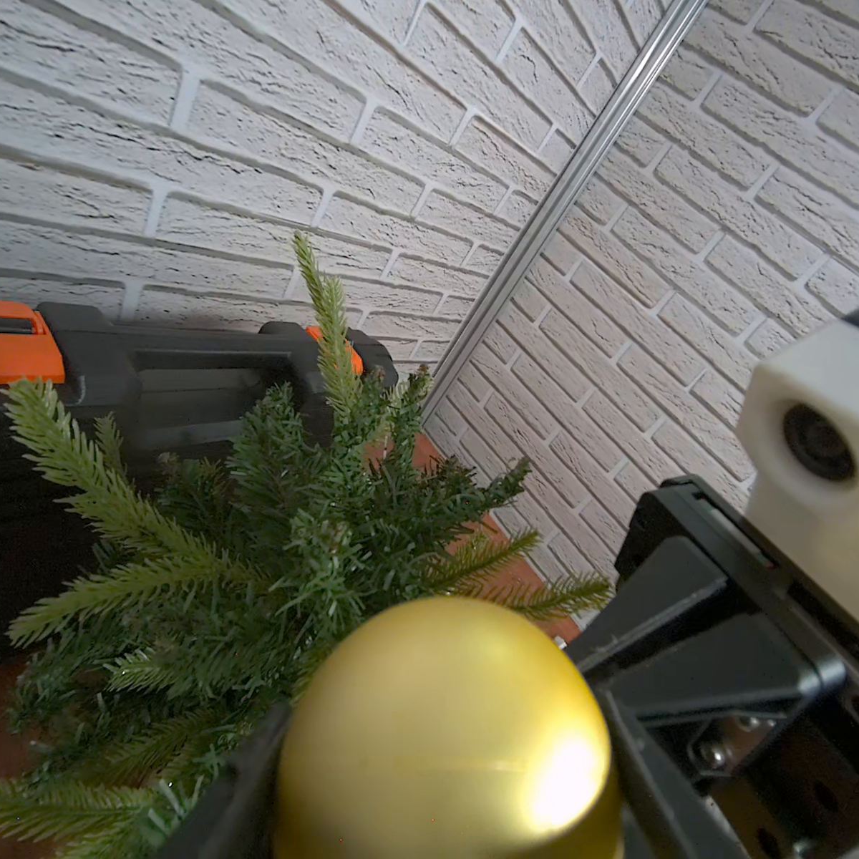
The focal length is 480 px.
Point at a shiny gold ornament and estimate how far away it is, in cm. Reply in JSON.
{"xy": [448, 756], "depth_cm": 7.0}
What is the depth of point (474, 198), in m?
0.694
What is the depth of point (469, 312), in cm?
91.7
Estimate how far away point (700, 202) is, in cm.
70.4
